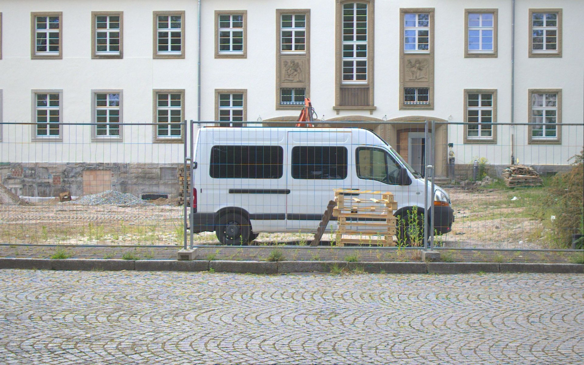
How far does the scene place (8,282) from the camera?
12752 mm

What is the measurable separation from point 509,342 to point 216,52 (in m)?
41.7

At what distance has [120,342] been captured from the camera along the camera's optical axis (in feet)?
28.0

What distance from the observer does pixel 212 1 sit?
162 feet

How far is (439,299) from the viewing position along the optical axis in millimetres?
11463

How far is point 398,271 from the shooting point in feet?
48.2

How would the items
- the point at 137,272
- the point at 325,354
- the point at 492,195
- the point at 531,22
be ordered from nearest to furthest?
the point at 325,354 → the point at 137,272 → the point at 492,195 → the point at 531,22

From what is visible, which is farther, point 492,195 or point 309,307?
point 492,195

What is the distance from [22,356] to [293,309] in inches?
126

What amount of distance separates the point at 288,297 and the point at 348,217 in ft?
21.0

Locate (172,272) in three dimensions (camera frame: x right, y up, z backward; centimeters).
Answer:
(-167, -132, -1489)

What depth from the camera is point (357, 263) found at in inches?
581

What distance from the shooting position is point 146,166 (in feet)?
164

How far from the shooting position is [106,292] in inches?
472

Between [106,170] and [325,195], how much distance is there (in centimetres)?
3089

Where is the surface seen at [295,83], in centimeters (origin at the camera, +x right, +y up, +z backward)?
(26, 448, -4916)

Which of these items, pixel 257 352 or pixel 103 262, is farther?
pixel 103 262

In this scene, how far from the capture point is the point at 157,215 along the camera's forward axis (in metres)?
33.3

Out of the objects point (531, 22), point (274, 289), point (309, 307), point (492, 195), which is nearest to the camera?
point (309, 307)

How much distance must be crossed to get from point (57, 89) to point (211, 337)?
43.1 meters

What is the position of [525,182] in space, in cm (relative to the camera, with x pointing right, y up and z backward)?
(917, -15, -4052)

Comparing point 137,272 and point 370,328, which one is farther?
point 137,272

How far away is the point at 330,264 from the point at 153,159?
35.8m
